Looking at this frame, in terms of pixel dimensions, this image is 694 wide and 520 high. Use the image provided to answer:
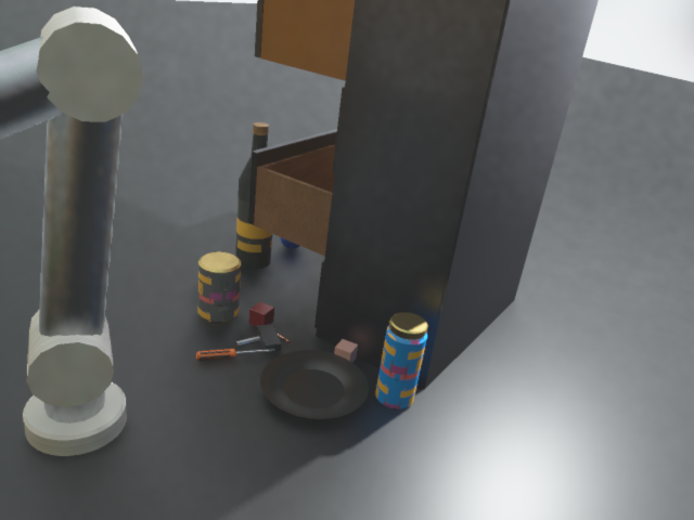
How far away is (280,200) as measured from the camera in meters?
1.098

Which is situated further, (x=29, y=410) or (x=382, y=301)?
(x=382, y=301)

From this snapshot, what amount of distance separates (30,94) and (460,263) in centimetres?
61.6

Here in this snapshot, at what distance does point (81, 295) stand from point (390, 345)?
0.432 meters

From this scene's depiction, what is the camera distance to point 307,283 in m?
1.305

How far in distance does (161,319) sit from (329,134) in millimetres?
480

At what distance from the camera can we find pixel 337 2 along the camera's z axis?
911 millimetres

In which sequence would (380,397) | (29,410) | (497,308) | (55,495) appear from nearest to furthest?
(55,495)
(29,410)
(380,397)
(497,308)

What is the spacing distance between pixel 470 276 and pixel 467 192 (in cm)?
19.3

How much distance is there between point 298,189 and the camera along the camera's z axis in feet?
3.495

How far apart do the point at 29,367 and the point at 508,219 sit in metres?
0.765

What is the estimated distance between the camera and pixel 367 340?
1.069m

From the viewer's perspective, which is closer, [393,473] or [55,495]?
[55,495]

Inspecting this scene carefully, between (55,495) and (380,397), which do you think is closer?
(55,495)

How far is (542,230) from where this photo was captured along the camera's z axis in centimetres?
172.3

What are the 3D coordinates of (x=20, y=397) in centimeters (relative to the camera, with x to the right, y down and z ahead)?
(-47.2, 19.8, 90.9)

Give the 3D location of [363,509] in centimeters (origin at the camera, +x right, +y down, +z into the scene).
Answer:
(2.1, 31.9, 80.3)

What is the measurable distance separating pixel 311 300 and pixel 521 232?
0.424 m

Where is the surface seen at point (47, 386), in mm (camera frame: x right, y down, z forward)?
(-367, 155, 771)

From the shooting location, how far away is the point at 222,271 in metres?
1.088

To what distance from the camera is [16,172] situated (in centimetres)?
164.0

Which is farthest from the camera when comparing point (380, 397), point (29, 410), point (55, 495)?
point (380, 397)

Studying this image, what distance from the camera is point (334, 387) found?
3.306ft
